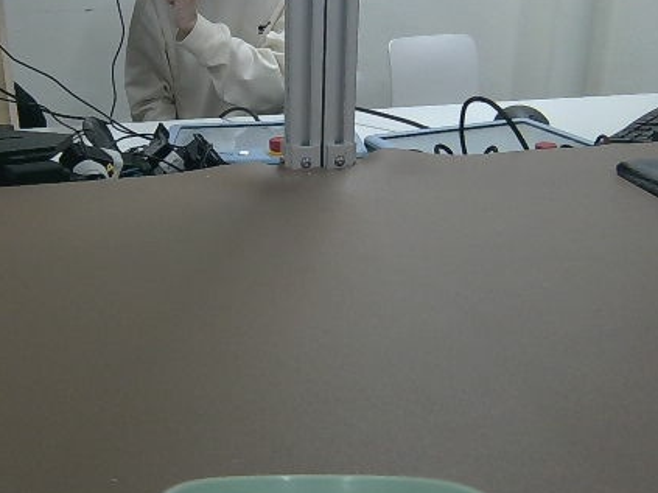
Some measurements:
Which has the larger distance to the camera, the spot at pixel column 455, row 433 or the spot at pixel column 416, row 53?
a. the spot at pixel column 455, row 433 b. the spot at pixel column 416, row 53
b
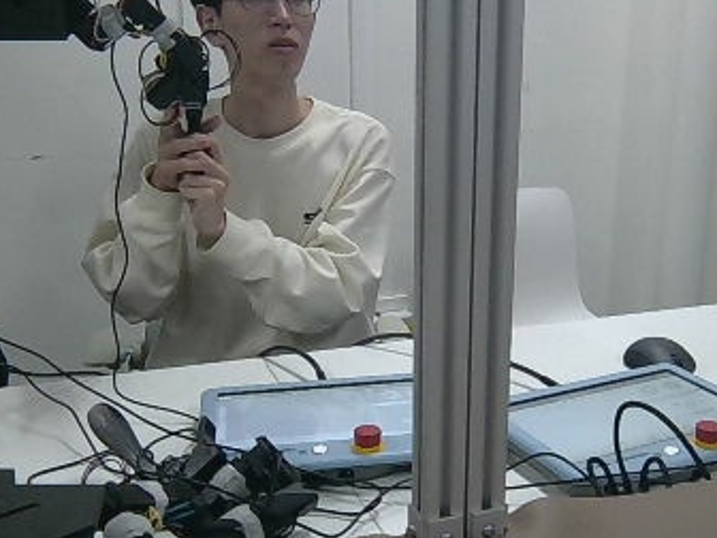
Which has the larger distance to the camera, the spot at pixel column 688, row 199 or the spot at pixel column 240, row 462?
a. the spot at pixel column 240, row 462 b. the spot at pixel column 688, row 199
b
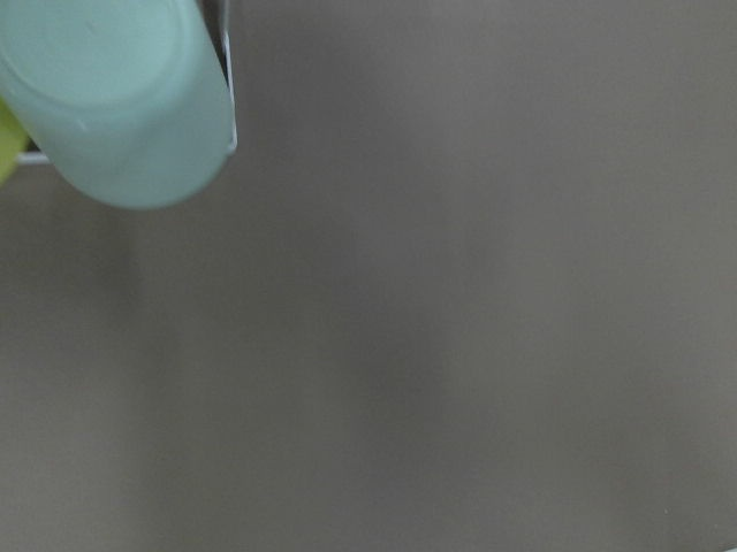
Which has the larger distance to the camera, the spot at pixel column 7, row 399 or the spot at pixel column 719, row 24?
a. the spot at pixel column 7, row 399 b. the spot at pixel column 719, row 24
b
